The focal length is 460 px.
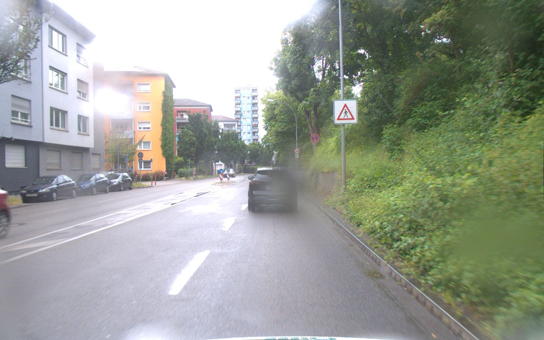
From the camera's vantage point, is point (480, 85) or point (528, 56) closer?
point (528, 56)

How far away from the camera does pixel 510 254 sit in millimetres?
4439

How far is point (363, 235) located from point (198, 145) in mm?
70769

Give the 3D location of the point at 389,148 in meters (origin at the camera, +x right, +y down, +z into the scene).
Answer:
(4.02, -0.62, 16.22)

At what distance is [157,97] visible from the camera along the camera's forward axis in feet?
227

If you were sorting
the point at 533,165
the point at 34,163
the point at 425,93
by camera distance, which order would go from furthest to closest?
the point at 34,163, the point at 425,93, the point at 533,165

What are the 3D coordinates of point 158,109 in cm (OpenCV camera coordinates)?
(-1785, -830, 6915)

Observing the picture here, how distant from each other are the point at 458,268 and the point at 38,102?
33589 millimetres

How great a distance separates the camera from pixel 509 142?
237 inches

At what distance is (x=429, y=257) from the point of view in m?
5.85

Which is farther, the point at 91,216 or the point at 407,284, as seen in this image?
the point at 91,216

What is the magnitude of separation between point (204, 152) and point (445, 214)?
7432 centimetres

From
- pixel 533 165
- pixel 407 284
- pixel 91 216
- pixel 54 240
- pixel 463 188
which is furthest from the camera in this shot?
pixel 91 216

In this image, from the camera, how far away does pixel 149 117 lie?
6900cm

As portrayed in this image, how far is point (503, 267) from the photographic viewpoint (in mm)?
4117

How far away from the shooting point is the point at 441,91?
16188 millimetres

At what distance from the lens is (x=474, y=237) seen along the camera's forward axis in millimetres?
5288

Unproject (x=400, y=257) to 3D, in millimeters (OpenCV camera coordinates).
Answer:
(2019, 1400, 7468)

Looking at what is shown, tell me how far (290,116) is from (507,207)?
189ft

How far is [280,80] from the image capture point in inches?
1999

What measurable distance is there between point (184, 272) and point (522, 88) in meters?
8.03

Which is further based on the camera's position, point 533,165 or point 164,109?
point 164,109

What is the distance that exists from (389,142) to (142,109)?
58847 millimetres
